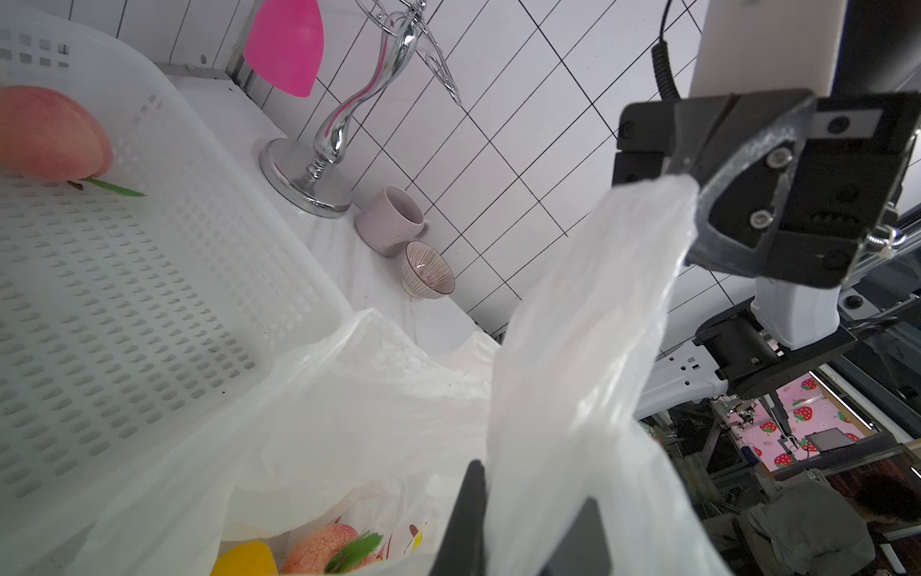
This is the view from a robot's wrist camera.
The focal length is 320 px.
Query: What is the forward (approach-axis) distance from the jaw tips to the white basket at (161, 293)?
Result: It's 20.9 centimeters.
Query: To center the gripper on the white basket, go left or right?
Result: Easy: left.
